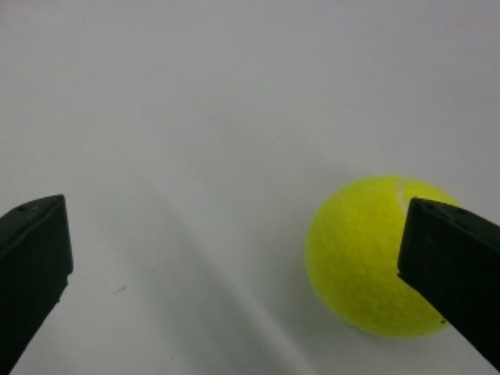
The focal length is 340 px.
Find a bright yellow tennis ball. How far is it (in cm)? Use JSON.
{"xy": [357, 230], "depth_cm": 12.4}
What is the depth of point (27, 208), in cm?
7.8
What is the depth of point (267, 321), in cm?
16.5
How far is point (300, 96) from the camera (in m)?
0.221
